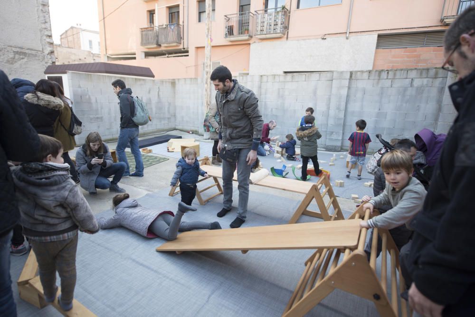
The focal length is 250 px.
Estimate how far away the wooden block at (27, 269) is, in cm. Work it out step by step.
Edges: (32, 249), (17, 285)
True size ≈ 32.0 cm
Size in the image = √((32 − 17)² + (285 − 249)²) = 39 px
Depth = focal length × true size / size in the image = 250 × 32.0 / 39 = 205.1 cm
